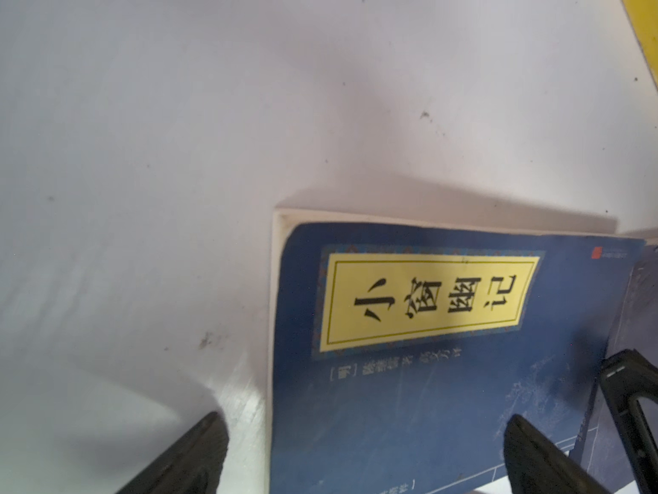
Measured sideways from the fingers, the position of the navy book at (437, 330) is 2.8 centimeters to the right.
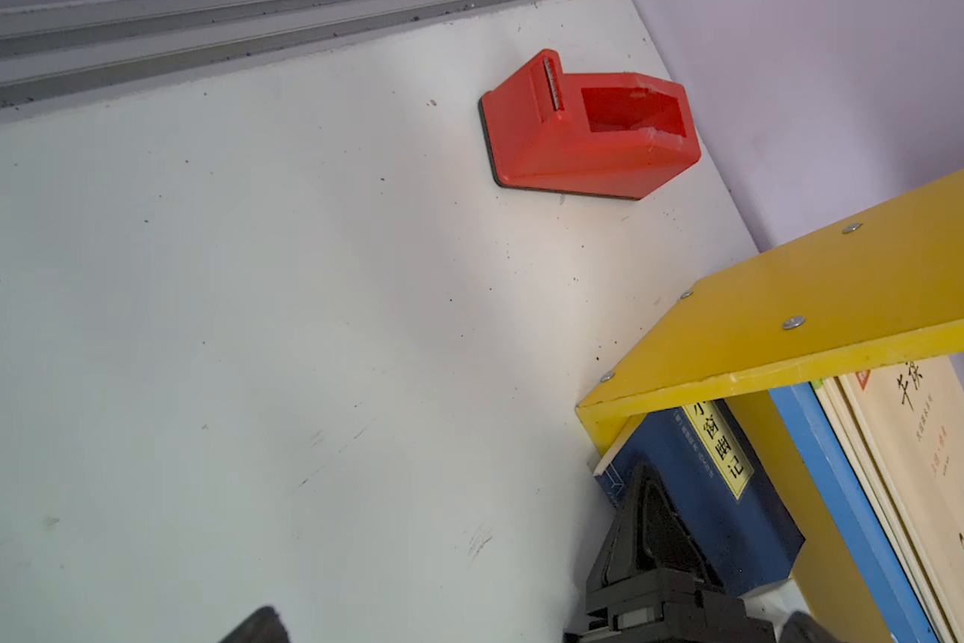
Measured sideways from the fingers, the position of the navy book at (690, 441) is 11.4 centimeters to the right.
